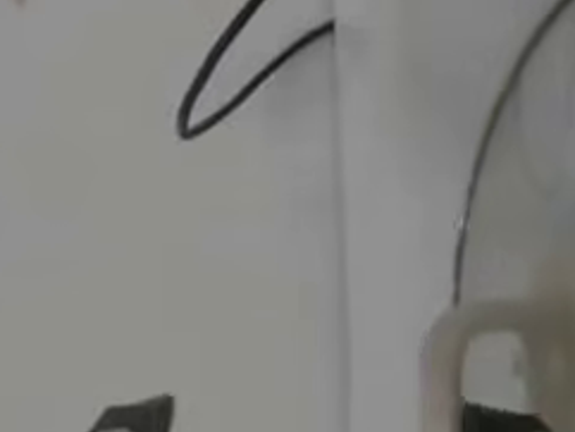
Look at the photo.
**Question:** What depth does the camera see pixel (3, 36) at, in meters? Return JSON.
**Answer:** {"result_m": 0.528}

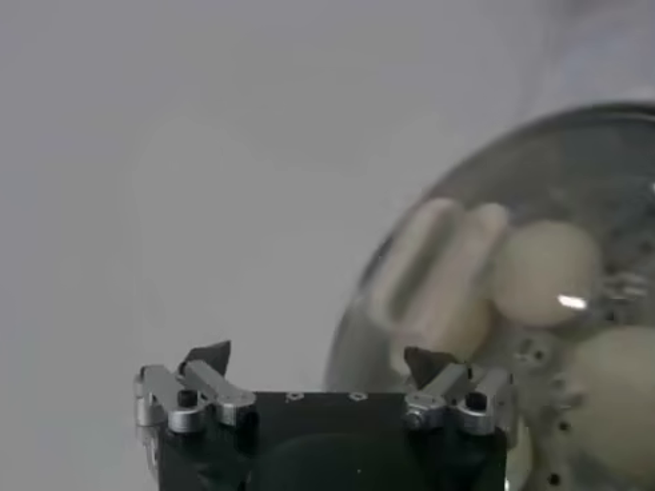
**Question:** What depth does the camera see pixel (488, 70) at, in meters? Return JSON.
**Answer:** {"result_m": 0.675}

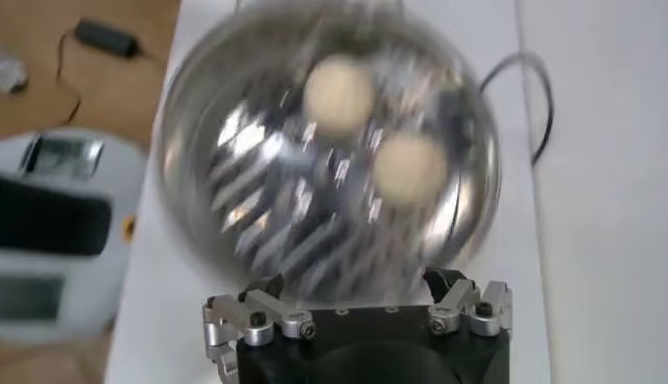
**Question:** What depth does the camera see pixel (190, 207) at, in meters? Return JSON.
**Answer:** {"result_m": 0.306}

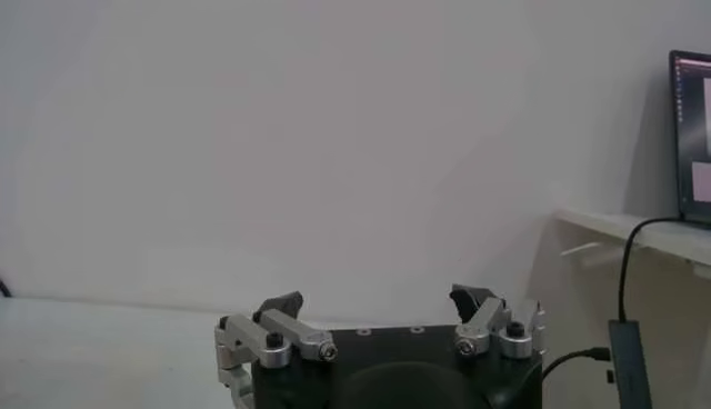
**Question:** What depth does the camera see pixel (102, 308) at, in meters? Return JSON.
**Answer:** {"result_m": 0.520}

